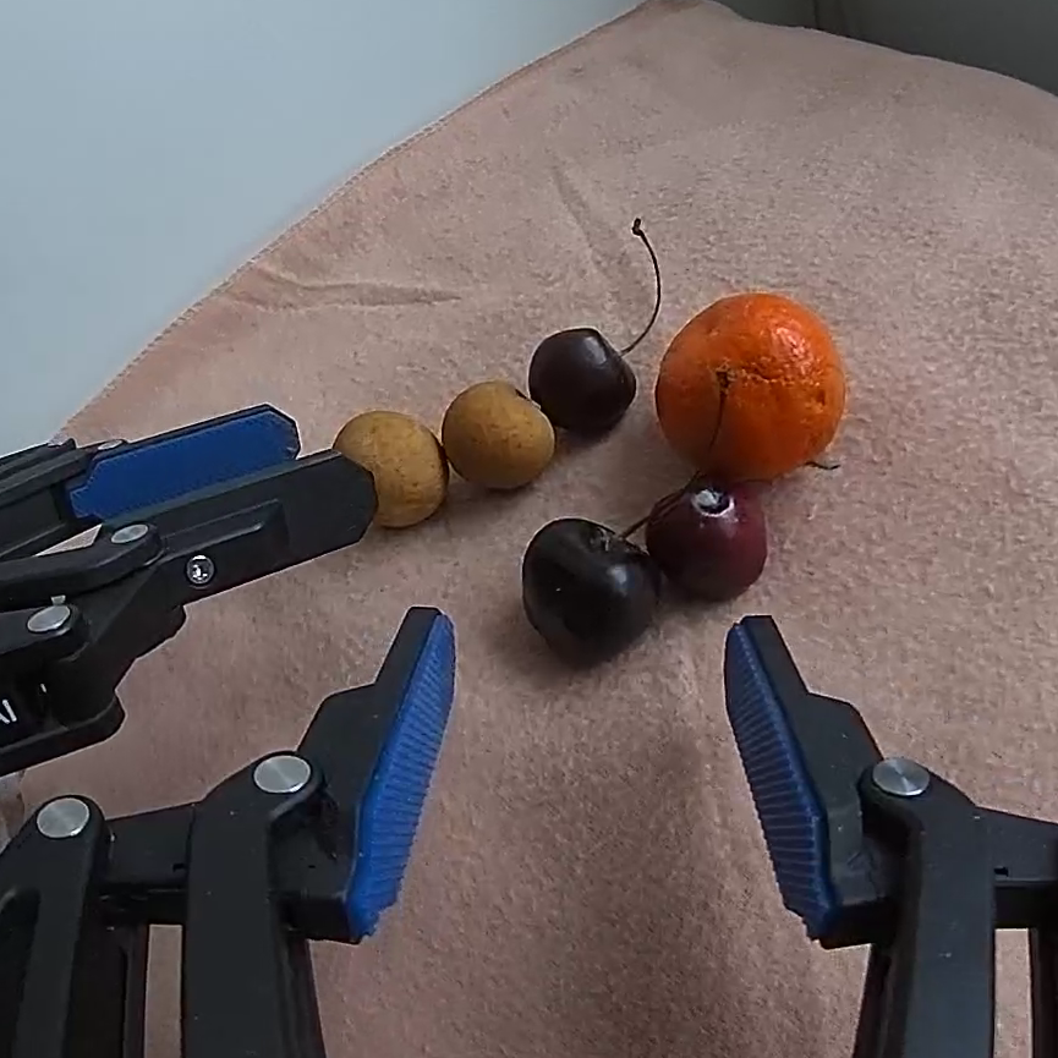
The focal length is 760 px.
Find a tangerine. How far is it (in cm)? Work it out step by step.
Pixel: (749, 394)
Opposite edges: (658, 420), (838, 356)
Size in pixels = √((838 − 658)² + (420 − 356)²) = 191 px
Actual size ≈ 3.9 cm
Depth = focal length × actual size ÷ size in pixels = 760 × 3.9 ÷ 191 = 15.5 cm
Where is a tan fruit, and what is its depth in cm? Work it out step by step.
Pixel: (395, 449)
Opposite edges: (369, 412), (426, 517)
Size in pixels = √((426 − 369)² + (517 − 412)²) = 119 px
Actual size ≈ 2.7 cm
Depth = focal length × actual size ÷ size in pixels = 760 × 2.7 ÷ 119 = 17.2 cm
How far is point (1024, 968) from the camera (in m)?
0.086
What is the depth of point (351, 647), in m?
0.160
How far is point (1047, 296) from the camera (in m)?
0.165
